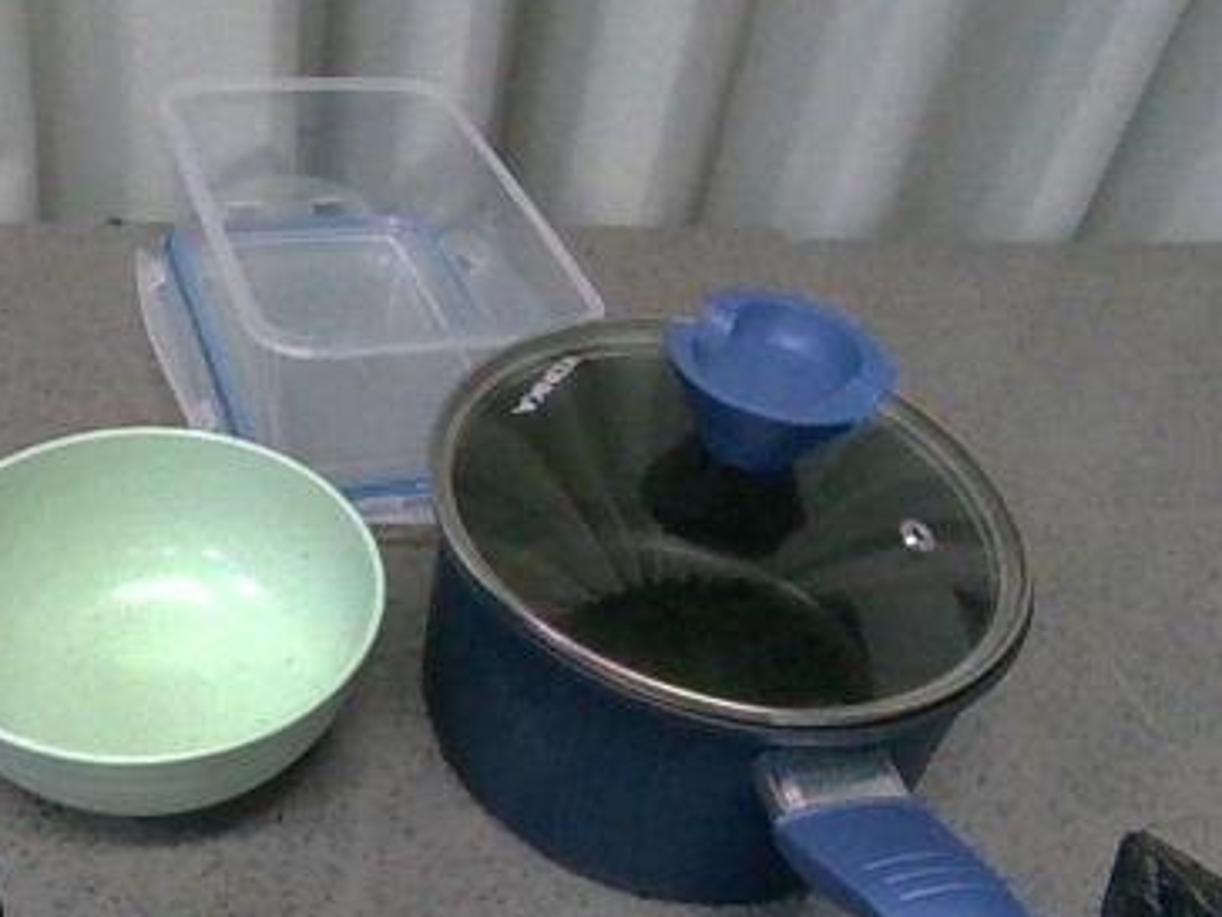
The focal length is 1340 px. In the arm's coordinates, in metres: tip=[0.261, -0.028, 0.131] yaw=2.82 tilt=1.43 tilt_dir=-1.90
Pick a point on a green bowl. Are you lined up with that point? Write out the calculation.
Green bowl: pixel (135, 609)
Going straight down, the gripper lands: below the picture
Error right in the picture ≈ -0.082 m
Error up in the picture ≈ 0.260 m
Picture right, in the arm's axes = (cos(yaw), sin(yaw)) = (cos(2.82), sin(2.82)) = (-0.949, 0.316)
Picture up, in the arm's axes = (-sin(yaw), cos(yaw)) = (-0.316, -0.949)
Move = error right · picture right + error up · picture up = -0.082 · (-0.949, 0.316) + 0.260 · (-0.316, -0.949) = (-0.004, -0.273) m
Goal = tip + move = (0.261, -0.028) + (-0.004, -0.273) = (0.257, -0.301) m
Distance to move = √((-0.004)² + (-0.273)²) = 0.273 m
Lined up (within 0.02 m)? 0.273 ≥ 0.02, so no
